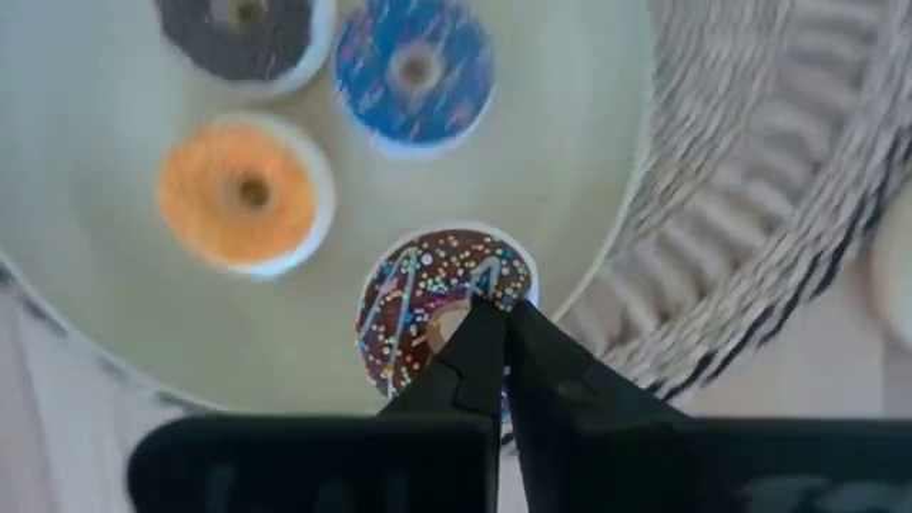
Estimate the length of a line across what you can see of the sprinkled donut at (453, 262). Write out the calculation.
True span ≈ 4.4 cm
Opposite edges: (358, 345), (513, 240)
Apparent span = sqrt((513 - 358)^2 + (345 - 240)^2) = 187 px
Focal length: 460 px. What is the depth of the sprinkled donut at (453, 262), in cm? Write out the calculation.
Depth = focal length * true span / apparent span = 460 * 4.4 / 187 = 10.8 cm
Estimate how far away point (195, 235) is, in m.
0.134
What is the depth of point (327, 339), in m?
0.156
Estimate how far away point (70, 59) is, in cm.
13.9
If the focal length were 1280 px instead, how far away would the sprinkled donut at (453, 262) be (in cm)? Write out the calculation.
Depth = focal length * true span / apparent span = 1280 * 4.4 / 187 = 30.1 cm
